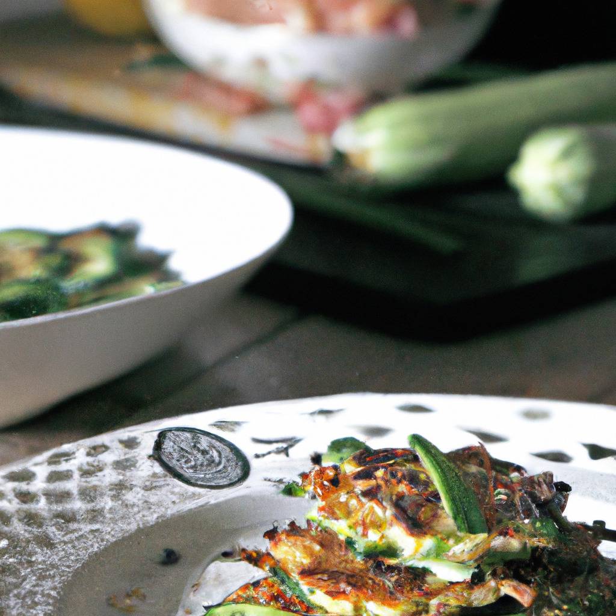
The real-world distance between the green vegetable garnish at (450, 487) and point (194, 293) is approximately 21.9 cm.
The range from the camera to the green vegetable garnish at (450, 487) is 56.1 cm.
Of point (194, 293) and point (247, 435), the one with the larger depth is point (194, 293).
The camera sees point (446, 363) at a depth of 83.2 cm.
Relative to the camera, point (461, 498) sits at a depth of 55.9 cm.
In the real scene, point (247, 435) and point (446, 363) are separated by 22.6 cm, point to point.
